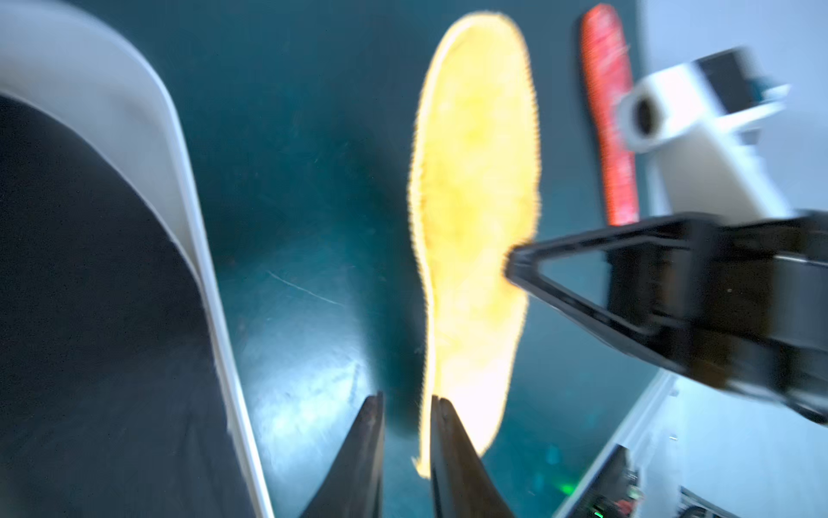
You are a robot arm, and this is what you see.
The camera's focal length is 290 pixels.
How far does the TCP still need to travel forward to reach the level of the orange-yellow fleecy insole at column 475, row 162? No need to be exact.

9 cm forward.

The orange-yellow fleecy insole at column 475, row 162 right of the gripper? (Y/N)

Y

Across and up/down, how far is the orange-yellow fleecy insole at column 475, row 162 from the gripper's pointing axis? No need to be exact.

3 cm right, 6 cm up.

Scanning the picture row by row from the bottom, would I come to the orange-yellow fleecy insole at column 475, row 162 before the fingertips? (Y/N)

N.

